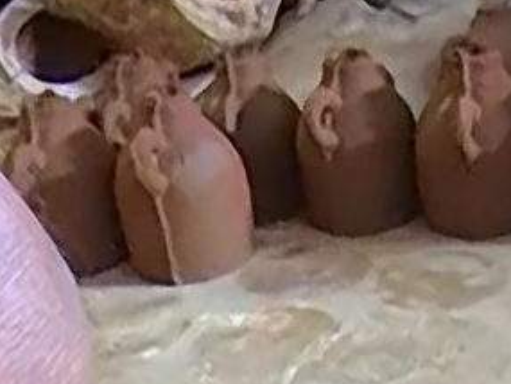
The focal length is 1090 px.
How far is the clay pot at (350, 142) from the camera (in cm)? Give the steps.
Endpoints: (350, 48), (360, 236)
Real span ≈ 22.1 cm
Span in the image = √((360 - 350)² + (236 - 48)²) = 188 px
Distance from the camera = focal length · real span / span in the image = 1090 · 22.1 / 188 = 128.1 cm
